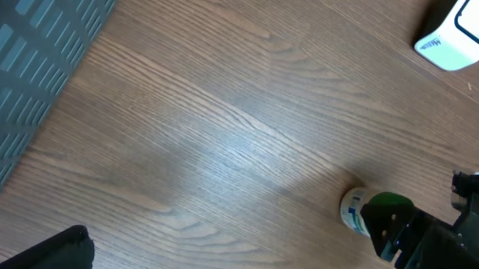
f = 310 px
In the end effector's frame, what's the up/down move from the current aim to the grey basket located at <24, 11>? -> About 5.7 cm up.
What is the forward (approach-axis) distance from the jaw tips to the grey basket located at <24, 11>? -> Looks like 13.6 cm.
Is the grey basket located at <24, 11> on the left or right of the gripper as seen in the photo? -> Left for the grey basket located at <24, 11>.
